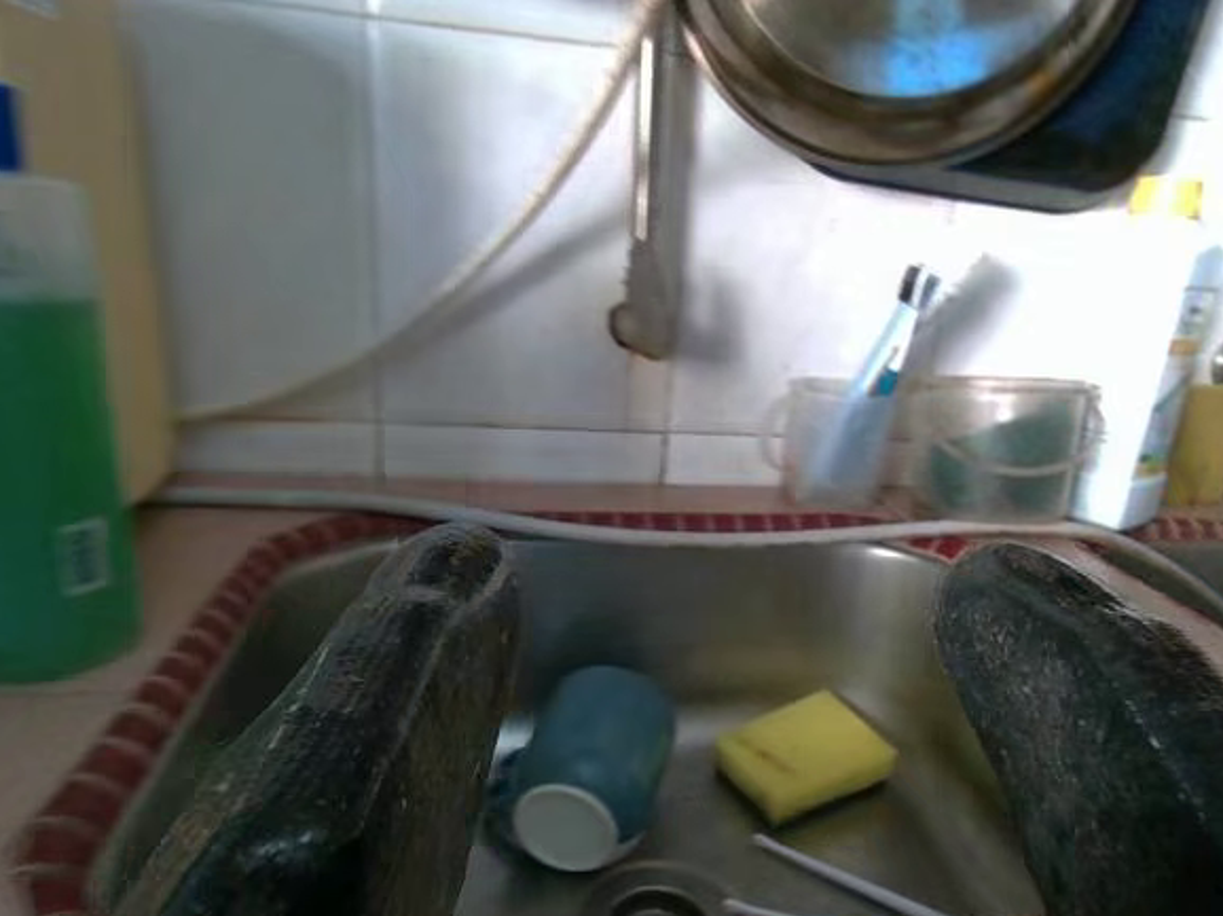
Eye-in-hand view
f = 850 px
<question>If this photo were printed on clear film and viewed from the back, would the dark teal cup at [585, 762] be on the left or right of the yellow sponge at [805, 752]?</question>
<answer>Right.</answer>
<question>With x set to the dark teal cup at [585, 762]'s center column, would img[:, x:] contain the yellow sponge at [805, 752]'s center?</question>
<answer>Yes.</answer>
